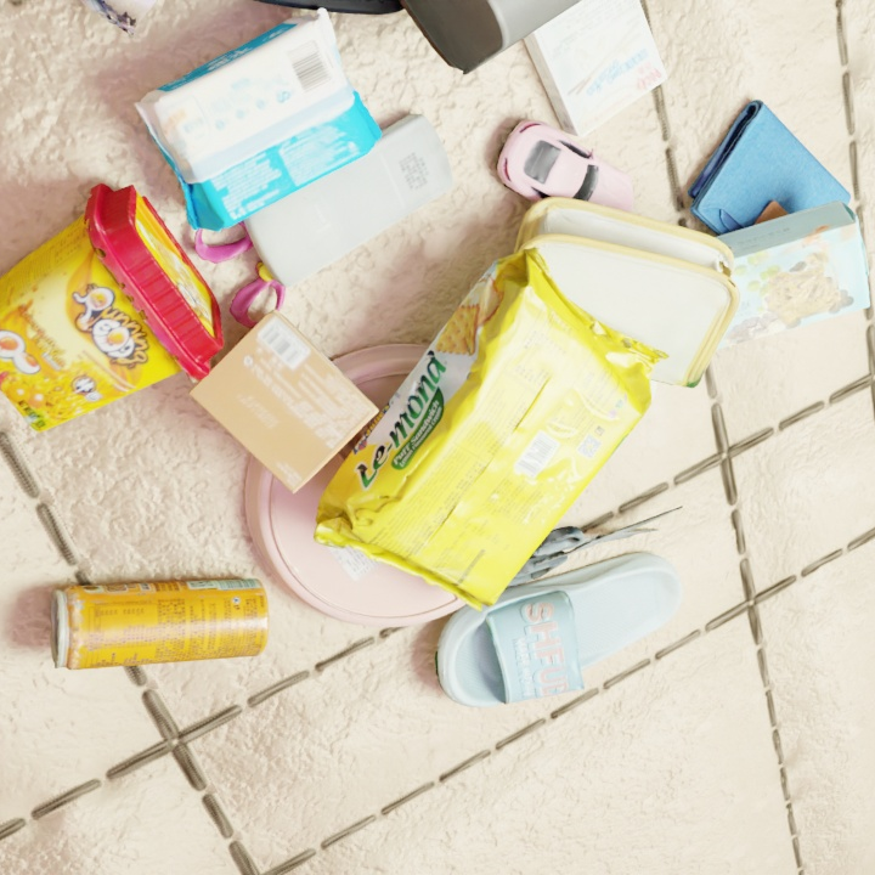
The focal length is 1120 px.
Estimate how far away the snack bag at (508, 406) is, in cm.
78.6
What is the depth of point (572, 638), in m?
0.93
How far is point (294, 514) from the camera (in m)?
0.83
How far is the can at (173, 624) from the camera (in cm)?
80.1
